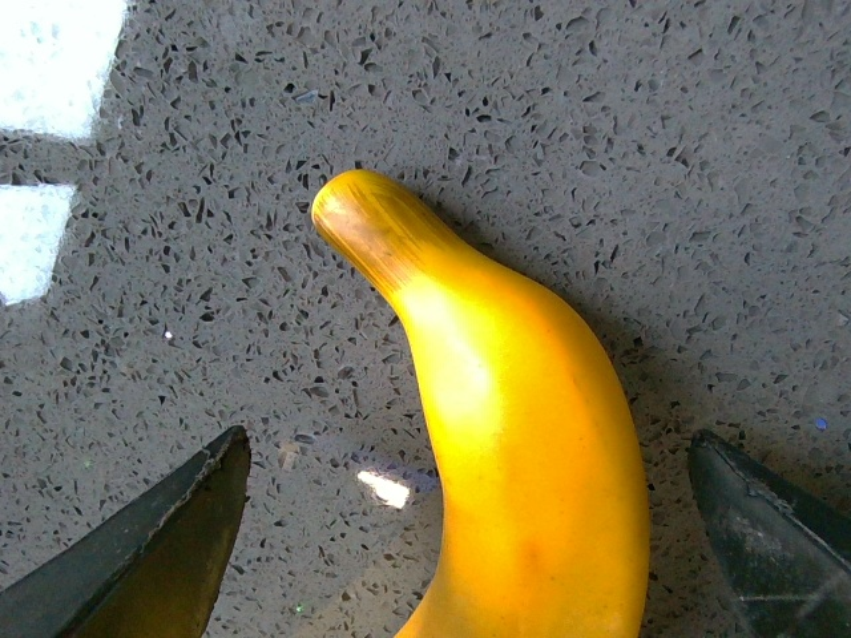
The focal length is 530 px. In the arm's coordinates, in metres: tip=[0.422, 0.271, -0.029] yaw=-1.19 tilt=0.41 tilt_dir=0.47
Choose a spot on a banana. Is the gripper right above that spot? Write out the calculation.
Banana: pixel (519, 440)
Spot straight below the gripper: (467, 443)
Offset right in the image ≈ 0.008 m
Offset up in the image ≈ 0.006 m
Image right, in the arm's axes = (cos(yaw), sin(yaw)) = (cos(-1.19), sin(-1.19)) = (0.372, -0.928)
Image up, in the arm's axes = (-sin(yaw), cos(yaw)) = (0.928, 0.372)
Move = offset right × image right + offset up × image up = 0.008 × (0.372, -0.928) + 0.006 × (0.928, 0.372) = (0.009, -0.005) m
Target = tip + move = (0.422, 0.271) + (0.009, -0.005) = (0.431, 0.266) m
Length of the move = √(0.009² + (-0.005)²) = 0.010 m
Lined up (within 0.02 m)? 0.010 < 0.02, so yes
